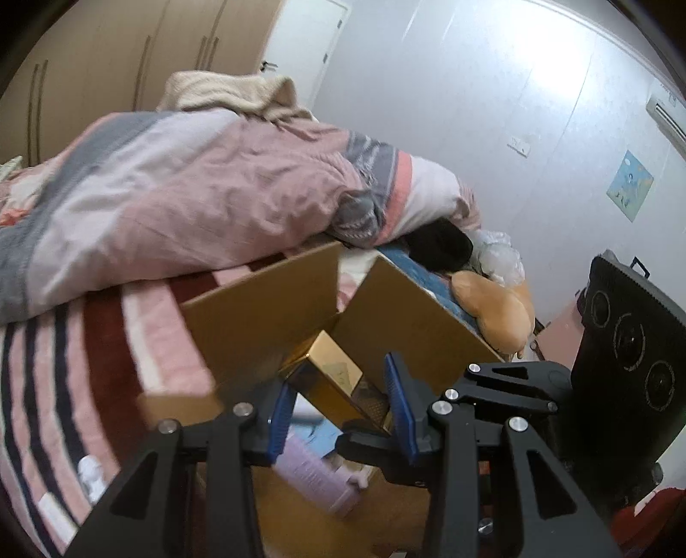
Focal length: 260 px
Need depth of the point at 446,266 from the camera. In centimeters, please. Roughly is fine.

57 cm from the camera.

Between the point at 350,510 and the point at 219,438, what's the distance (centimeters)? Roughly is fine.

Looks like 19 cm.

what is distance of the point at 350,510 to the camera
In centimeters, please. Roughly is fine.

Its depth is about 17 cm.

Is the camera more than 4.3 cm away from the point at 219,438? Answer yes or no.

Yes

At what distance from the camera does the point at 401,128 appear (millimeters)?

I'd estimate 1867 mm.

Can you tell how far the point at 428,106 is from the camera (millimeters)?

I'd estimate 1630 mm.

